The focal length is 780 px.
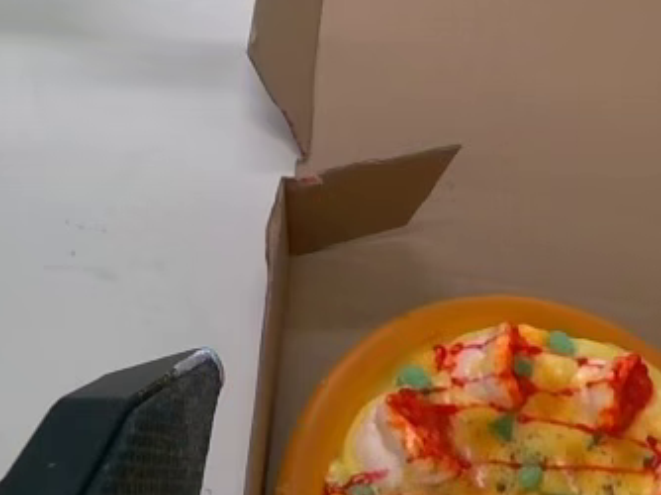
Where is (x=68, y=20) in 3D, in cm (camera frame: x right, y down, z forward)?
(-10.4, -9.0, 33.3)

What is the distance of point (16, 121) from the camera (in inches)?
11.82

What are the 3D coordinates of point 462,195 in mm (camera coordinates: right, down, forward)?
(53, -21, 312)

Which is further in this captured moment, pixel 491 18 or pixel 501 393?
pixel 491 18

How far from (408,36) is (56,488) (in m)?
0.326

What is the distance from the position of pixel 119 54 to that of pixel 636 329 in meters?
0.232

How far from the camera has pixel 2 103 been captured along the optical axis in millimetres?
303

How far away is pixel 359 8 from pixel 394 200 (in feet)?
0.436

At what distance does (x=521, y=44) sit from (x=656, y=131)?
7.7 cm

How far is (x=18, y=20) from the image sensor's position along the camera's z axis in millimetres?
330

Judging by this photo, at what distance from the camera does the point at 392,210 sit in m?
0.282

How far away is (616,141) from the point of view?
345mm

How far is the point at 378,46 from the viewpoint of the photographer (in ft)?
1.175

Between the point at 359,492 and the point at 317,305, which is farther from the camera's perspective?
the point at 317,305

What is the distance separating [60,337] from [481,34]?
0.779 feet

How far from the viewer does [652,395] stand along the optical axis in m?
0.245

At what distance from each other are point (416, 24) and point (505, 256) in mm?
134

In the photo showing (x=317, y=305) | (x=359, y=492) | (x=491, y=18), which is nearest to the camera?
(x=359, y=492)

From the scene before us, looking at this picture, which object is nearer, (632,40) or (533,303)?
(533,303)

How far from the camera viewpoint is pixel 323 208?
26.8 cm

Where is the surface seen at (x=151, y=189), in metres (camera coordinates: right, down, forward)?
(-0.064, -0.021, 0.294)

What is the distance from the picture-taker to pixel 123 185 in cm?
29.3

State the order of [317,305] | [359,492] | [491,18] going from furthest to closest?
[491,18] > [317,305] > [359,492]
